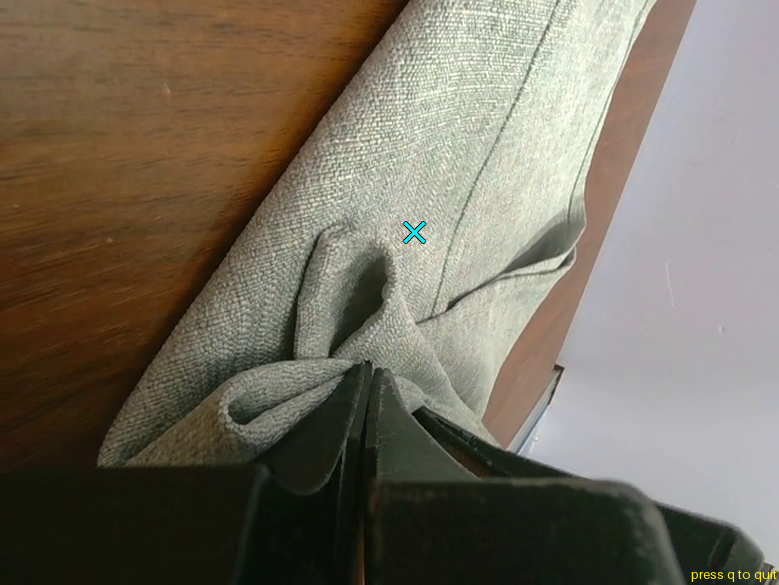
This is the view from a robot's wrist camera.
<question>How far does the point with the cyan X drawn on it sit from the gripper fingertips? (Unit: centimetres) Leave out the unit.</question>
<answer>4.6</answer>
